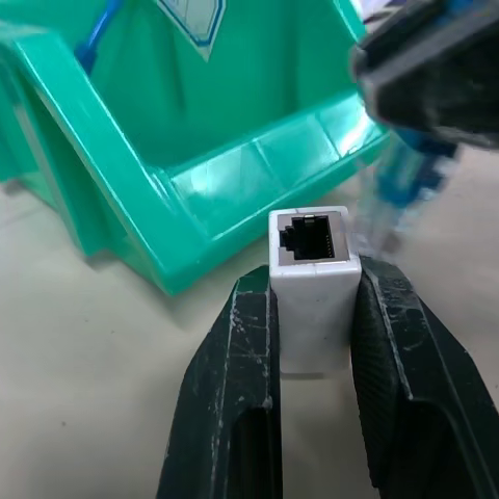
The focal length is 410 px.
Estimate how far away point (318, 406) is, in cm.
8.2
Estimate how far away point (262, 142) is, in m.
0.108
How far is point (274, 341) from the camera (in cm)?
6.7
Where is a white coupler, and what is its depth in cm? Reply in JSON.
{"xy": [315, 279], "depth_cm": 8.1}
